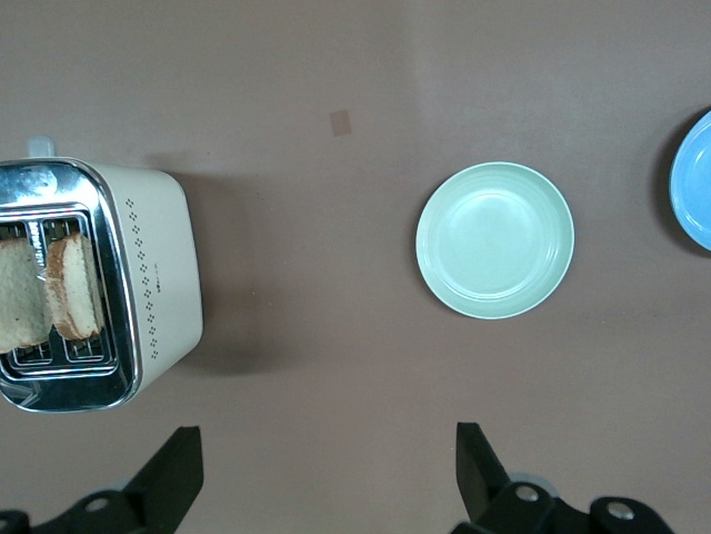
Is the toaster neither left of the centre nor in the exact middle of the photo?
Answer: no
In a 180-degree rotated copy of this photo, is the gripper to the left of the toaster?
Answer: yes
